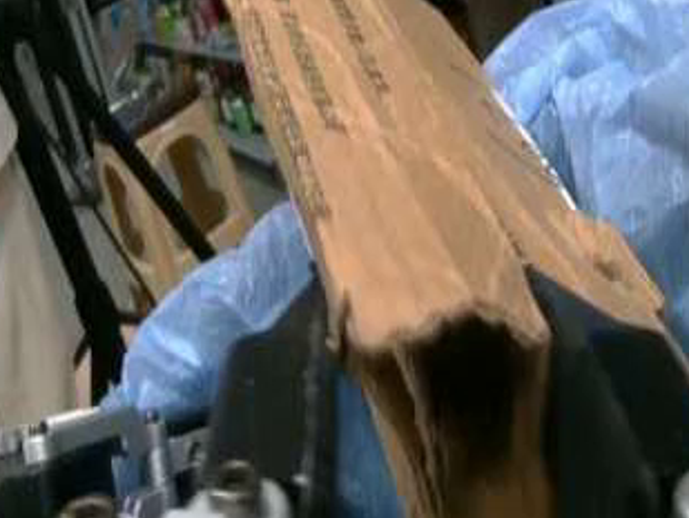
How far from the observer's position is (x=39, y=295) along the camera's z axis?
70.9 centimetres

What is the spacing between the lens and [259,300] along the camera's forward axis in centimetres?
26.7

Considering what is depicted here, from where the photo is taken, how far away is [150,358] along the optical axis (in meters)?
0.273

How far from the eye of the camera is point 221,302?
0.270 m

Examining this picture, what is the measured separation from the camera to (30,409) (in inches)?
27.76

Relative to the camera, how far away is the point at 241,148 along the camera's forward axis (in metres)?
2.913

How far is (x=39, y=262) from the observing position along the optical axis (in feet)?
2.335

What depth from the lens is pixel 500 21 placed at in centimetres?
197.0

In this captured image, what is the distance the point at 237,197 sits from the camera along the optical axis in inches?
89.12
